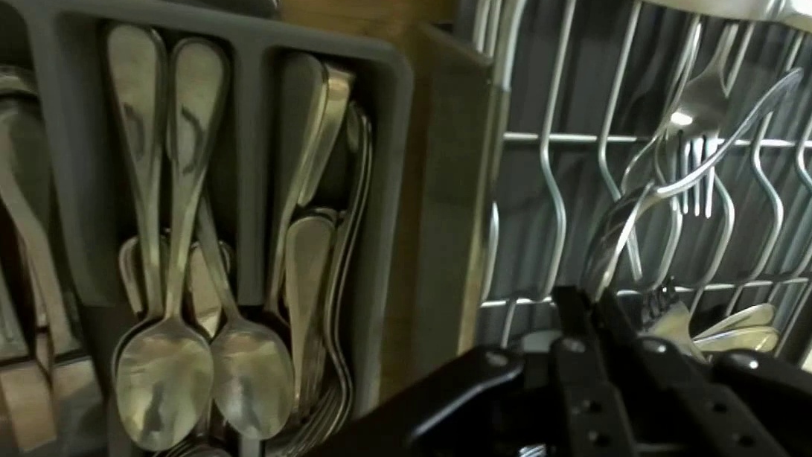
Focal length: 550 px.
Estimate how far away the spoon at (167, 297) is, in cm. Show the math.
True size ≈ 18.8 cm
Edge pixels: (159, 450), (181, 42)
Apparent size = √((181 - 159)² + (450 - 42)²) = 409 px
Depth = focal length × true size / apparent size = 550 × 18.8 / 409 = 25.3 cm
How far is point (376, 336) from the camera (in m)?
0.28
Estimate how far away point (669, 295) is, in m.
0.31
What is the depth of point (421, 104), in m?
0.23
